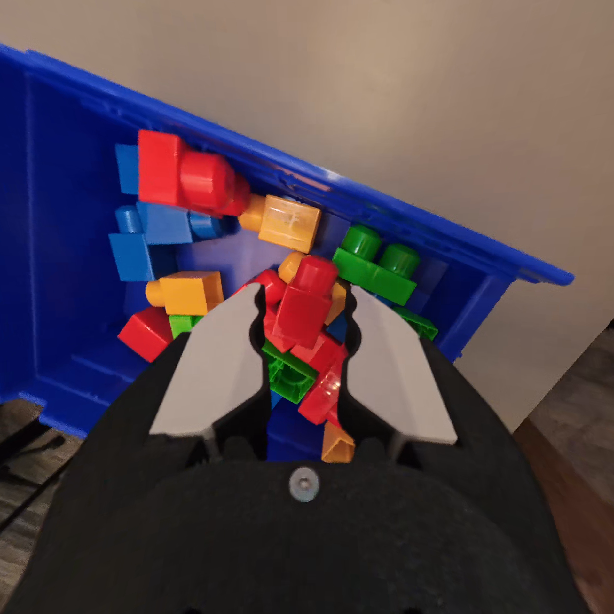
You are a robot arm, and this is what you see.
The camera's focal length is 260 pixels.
<question>what's the real distance the point at [397, 212] to the red block located at [304, 309]
A rough figure will do. Spell it out.</question>
<answer>Three inches.</answer>
<question>How far into the scene is the blue bin located at [66, 232], counting from the camera? A rough figure will do. Spell it out.</question>
<answer>Seven inches.</answer>
<question>What is the true 3D distance from the point at [243, 27] to the blue bin located at [66, 232]? A rough figure will do. Spell it out.</question>
<answer>Seven inches.</answer>
<question>How much distance separates the camera from the point at [243, 27]? A rough figure will do. Spell it out.</question>
<answer>Seven inches.</answer>
<question>What depth does the camera see the point at [73, 149] at? A rough figure will do. Spell it out.</question>
<answer>Six inches.</answer>
<question>which one closer to camera, the point at [492, 114] or the point at [577, 350]?</question>
<answer>The point at [492, 114].</answer>
<question>Looking at this photo, is the red block located at [304, 309] farther from the camera than the point at [342, 410]? True or false?</question>
<answer>True.</answer>
<question>Out of the point at [203, 289] and the point at [397, 212], which one is the farther away?</question>
<answer>The point at [203, 289].</answer>
